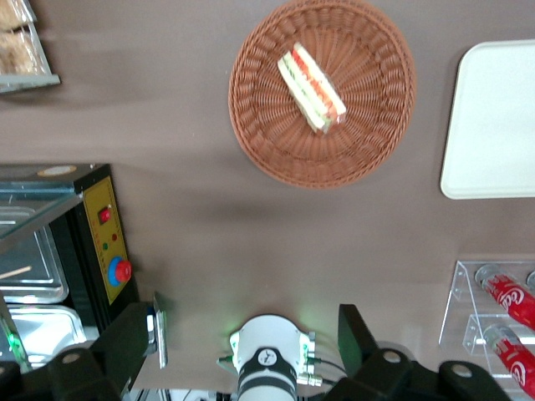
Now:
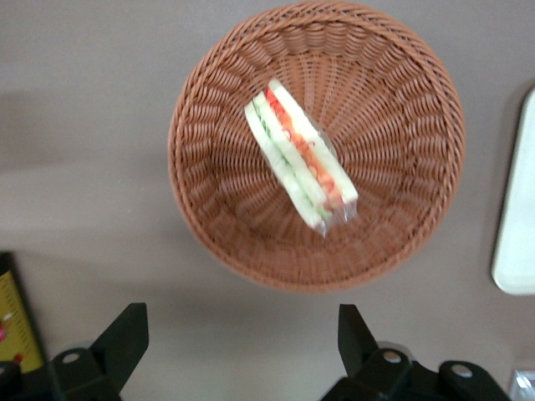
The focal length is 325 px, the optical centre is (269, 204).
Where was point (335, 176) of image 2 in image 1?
[333, 99]
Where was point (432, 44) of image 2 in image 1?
[400, 23]
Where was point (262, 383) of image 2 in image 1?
[278, 267]
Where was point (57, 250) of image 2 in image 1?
[142, 162]
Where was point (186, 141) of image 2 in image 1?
[240, 82]
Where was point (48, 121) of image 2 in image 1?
[145, 70]
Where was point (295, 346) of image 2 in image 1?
[303, 239]
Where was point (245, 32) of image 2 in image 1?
[282, 12]
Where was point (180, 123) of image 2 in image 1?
[238, 69]
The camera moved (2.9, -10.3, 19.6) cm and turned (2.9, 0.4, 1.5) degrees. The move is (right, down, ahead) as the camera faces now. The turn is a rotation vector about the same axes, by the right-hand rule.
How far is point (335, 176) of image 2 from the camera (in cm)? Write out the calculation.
In image 1: (333, 99)
Lens distortion: small
Without the rotation = (333, 99) rotated by (-2.9, -0.4, -1.5) degrees = (327, 115)
Disparity in y = 115 - 176 = -61 px
Pixels from centre = 115 - 204 = -89 px
Depth = (focal length * move down - pixels from centre * move ahead) / disparity = (325 * (-10.3) - (-89) * 19.6) / (-61) = (-3347.5 - (-1744.4)) / (-61) = -1603.1 / (-61) = 26.3 cm
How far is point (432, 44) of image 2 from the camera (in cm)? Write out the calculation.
In image 1: (400, 23)
Lens distortion: small
Without the rotation = (400, 23) rotated by (-2.9, -0.4, -1.5) degrees = (390, 41)
Disparity in x = 390 - 432 = -42 px
Pixels from centre = 390 - 269 = 121 px
Depth = (focal length * move right - pixels from centre * move ahead) / disparity = (325 * 2.9 - 121 * 19.6) / (-42) = (942.5 - 2371.6) / (-42) = -1429.1 / (-42) = 34.0 cm
